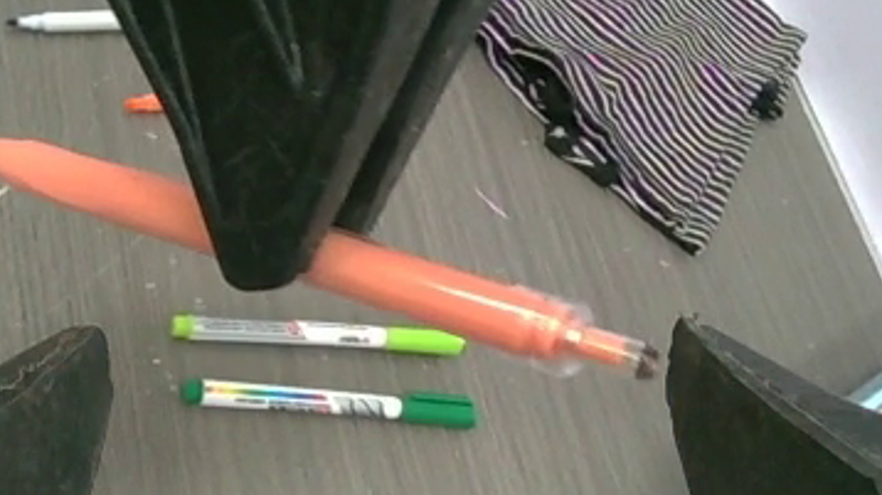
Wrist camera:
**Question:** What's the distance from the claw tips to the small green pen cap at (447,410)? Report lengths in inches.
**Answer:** 12.3

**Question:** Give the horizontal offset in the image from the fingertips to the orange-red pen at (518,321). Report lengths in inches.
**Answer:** right by 0.8

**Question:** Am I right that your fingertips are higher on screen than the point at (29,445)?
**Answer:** yes

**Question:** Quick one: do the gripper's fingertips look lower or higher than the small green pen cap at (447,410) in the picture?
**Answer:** higher

